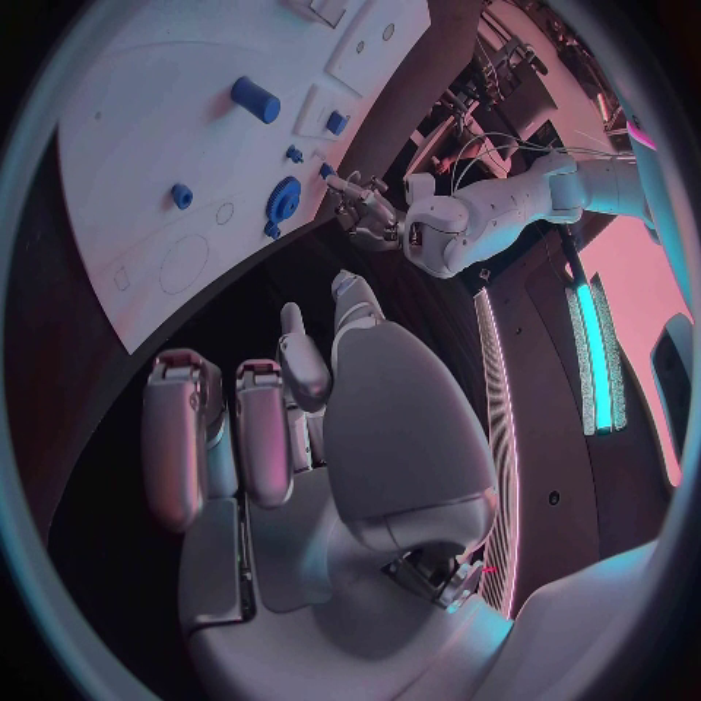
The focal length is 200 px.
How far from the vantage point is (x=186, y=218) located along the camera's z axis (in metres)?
0.130

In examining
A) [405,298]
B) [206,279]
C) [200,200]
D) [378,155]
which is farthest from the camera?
[405,298]

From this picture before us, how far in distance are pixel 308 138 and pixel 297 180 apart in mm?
53

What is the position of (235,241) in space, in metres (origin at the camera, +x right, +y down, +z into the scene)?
(-0.146, -0.117, 0.225)

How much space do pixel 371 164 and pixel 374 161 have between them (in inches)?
0.45

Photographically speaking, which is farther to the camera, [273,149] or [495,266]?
[495,266]

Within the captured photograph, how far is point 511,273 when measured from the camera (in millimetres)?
2032

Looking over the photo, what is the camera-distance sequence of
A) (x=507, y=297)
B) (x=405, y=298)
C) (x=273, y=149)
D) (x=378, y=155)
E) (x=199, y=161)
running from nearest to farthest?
(x=199, y=161) → (x=273, y=149) → (x=378, y=155) → (x=405, y=298) → (x=507, y=297)

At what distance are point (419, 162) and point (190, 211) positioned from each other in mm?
1795

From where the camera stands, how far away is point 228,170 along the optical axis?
0.441 ft

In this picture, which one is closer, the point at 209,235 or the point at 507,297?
the point at 209,235

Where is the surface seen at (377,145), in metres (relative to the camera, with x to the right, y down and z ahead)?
(0.079, -0.401, 0.378)

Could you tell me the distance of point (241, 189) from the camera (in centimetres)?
17.0

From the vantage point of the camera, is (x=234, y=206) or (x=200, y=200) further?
(x=234, y=206)

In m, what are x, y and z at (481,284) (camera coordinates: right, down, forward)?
(2.035, -0.799, 2.477)

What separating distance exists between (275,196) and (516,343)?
7.240ft

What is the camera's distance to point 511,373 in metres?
1.420

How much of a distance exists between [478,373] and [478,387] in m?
0.164

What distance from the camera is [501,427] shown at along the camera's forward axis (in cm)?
123.8

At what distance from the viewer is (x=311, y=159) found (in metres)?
0.239

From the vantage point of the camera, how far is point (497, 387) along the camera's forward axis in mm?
1473

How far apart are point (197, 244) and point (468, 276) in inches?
124.04

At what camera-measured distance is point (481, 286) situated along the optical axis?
98.27 inches
